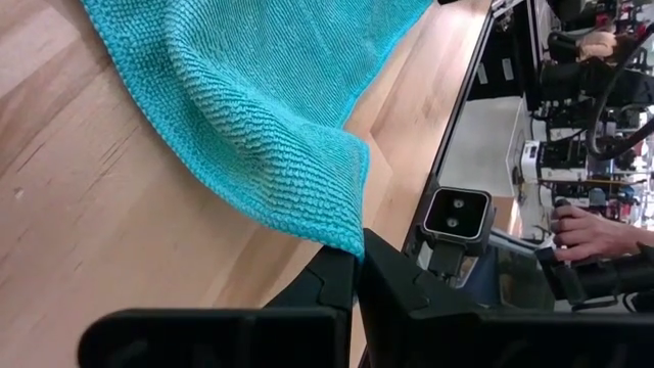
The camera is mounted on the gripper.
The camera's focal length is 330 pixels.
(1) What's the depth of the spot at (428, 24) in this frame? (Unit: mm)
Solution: 294 millimetres
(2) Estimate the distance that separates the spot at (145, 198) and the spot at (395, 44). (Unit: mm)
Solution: 202 millimetres
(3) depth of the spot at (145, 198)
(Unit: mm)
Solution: 121 millimetres
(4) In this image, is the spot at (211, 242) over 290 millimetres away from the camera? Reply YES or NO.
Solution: NO
